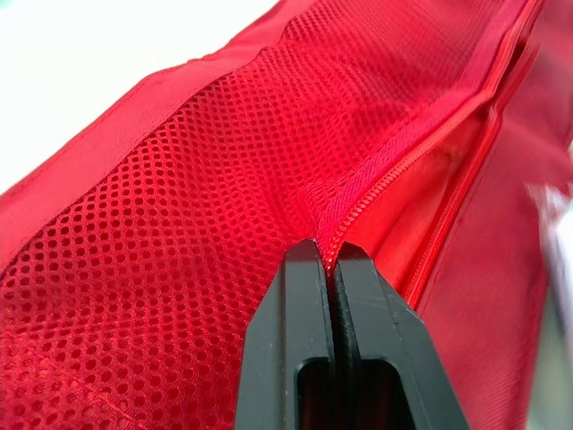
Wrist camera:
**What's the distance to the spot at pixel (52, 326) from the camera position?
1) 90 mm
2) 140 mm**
1

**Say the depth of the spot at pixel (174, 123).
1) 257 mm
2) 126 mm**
2

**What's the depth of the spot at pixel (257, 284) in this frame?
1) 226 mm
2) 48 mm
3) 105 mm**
3

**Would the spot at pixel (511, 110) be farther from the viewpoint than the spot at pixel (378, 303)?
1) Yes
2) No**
1

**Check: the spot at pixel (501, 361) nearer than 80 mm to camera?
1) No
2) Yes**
1

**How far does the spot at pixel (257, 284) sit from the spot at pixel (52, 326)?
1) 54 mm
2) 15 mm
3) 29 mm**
1

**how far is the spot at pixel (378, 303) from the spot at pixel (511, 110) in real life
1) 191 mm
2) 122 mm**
2

